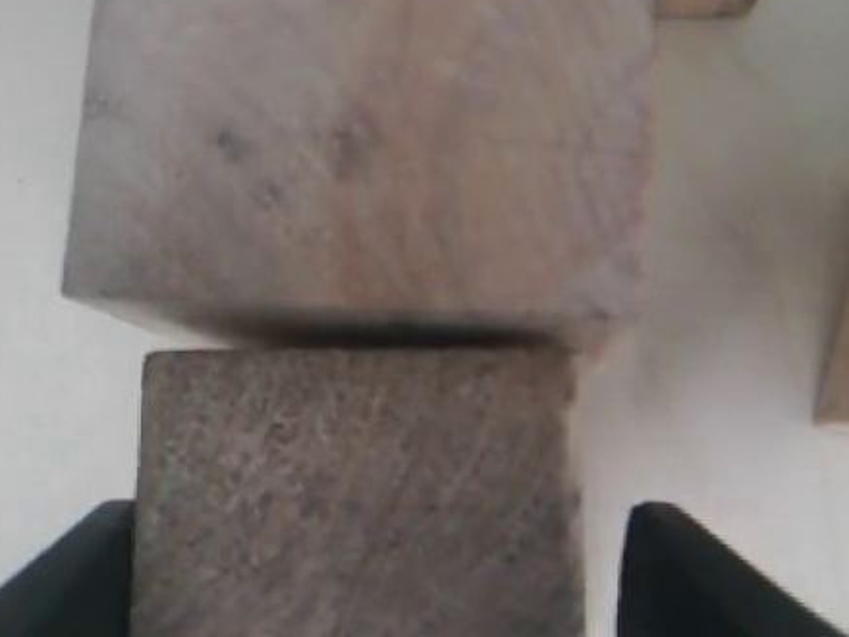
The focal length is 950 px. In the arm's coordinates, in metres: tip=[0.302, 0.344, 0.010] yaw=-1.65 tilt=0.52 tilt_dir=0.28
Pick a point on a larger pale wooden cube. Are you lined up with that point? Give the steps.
Larger pale wooden cube: pixel (359, 93)
Spot straight below the gripper: (380, 559)
Error right in the picture ≈ 0.003 m
Error up in the picture ≈ 0.049 m
Picture right, in the arm's axes = (cos(yaw), sin(yaw)) = (cos(-1.65), sin(-1.65)) = (-0.079, -0.997)
Picture up, in the arm's axes = (-sin(yaw), cos(yaw)) = (0.997, -0.079)
Move = error right * picture right + error up * picture up = 0.003 * (-0.079, -0.997) + 0.049 * (0.997, -0.079) = (0.049, -0.007) m
Goal = tip + move = (0.302, 0.344) + (0.049, -0.007) = (0.351, 0.337) m
Length of the move = sqrt(0.049^2 + (-0.007)^2) = 0.049 m
Lined up (within 0.02 m)? 0.049 >= 0.02, so no
